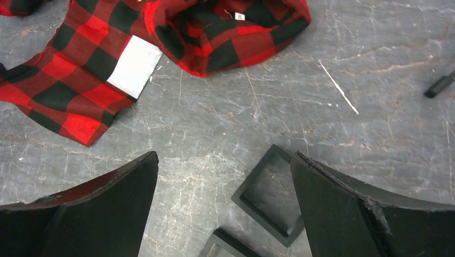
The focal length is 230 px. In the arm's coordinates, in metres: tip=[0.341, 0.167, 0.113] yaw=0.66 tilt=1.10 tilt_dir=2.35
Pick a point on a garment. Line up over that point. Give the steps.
Garment: pixel (57, 87)
Going straight down, the gripper lands at: (246, 163)
Offset right in the image ≈ -0.218 m
Offset up in the image ≈ 0.089 m
Image right, in the arm's axes = (cos(yaw), sin(yaw)) = (cos(0.66), sin(0.66)) = (0.790, 0.613)
Image up, in the arm's axes = (-sin(yaw), cos(yaw)) = (-0.613, 0.790)
Move = offset right × image right + offset up × image up = -0.218 × (0.790, 0.613) + 0.089 × (-0.613, 0.790) = (-0.227, -0.063) m
Goal = tip + move = (0.341, 0.167) + (-0.227, -0.063) = (0.114, 0.104) m
Length of the move = √((-0.227)² + (-0.063)²) = 0.236 m
Lined up before the move (within 0.02 m)? 0.236 ≥ 0.02, so no
